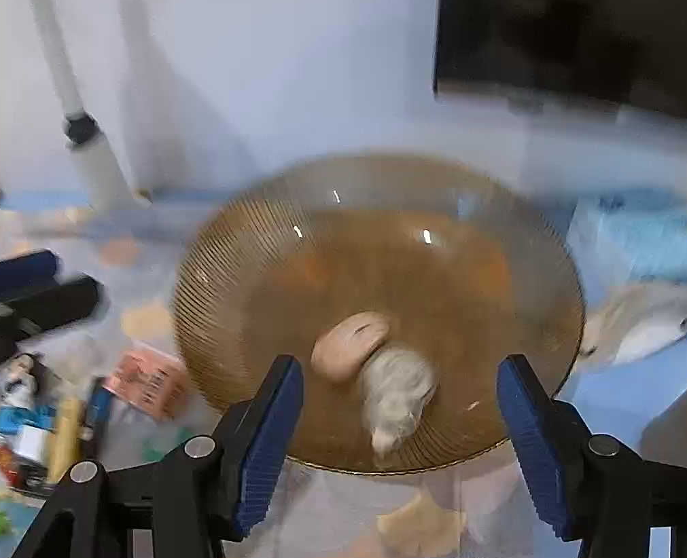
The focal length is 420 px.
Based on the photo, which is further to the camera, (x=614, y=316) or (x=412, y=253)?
(x=412, y=253)

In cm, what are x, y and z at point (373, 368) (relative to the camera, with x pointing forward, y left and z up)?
(27.5, -1.9, -6.0)

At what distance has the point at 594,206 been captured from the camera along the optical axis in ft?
1.054

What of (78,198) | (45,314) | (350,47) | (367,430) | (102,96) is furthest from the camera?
(78,198)

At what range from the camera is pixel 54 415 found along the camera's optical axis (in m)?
0.264

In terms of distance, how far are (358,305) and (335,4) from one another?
250 mm

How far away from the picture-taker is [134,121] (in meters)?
0.400

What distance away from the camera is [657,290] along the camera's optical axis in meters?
0.273

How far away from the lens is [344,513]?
22.5cm

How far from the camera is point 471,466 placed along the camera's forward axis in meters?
0.238

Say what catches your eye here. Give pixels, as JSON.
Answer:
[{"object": "ribbed amber glass plate", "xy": [378, 311]}]

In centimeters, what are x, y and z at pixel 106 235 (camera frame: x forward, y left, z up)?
(38.2, 24.7, 4.0)

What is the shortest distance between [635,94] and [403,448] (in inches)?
10.62

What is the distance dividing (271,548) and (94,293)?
0.174 meters

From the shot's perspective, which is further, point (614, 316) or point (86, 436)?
point (614, 316)

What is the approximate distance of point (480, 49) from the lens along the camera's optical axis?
0.703 feet

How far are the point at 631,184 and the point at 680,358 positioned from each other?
0.654ft

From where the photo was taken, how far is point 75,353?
0.315 m
